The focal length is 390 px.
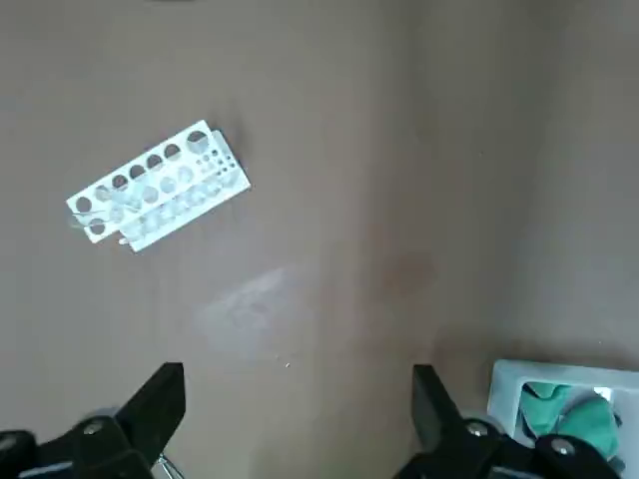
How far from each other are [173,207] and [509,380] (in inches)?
23.83

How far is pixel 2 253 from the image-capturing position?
24.89 inches

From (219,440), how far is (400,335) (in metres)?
0.37

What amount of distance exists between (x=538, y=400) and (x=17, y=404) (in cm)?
88.6

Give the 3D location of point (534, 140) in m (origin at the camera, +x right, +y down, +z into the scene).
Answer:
(0.344, -0.169, 0.619)

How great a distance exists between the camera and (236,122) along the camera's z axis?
609mm

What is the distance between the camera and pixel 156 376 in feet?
0.62

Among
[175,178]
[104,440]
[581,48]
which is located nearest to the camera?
[104,440]

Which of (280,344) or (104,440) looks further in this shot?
(280,344)

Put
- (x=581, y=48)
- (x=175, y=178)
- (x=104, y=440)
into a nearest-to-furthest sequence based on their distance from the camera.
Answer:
(x=104, y=440) < (x=175, y=178) < (x=581, y=48)

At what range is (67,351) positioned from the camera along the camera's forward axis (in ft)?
2.16

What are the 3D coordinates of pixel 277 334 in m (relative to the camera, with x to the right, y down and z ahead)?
(-0.075, 0.153, 0.658)

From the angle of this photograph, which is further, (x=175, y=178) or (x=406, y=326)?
(x=406, y=326)

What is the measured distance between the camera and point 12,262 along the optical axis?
635 mm

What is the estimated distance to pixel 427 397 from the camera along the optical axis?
0.17 metres

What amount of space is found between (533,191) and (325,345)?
16.90 inches

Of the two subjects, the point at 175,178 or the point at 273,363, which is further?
the point at 273,363

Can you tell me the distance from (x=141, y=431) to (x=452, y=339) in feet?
1.95

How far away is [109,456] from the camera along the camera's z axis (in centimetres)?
12.3

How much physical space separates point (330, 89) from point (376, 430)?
0.58 metres

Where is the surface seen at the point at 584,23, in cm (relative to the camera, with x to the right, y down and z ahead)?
(40.8, -34.4, 59.6)

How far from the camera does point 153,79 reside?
0.60 meters

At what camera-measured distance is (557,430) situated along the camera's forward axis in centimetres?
67.2
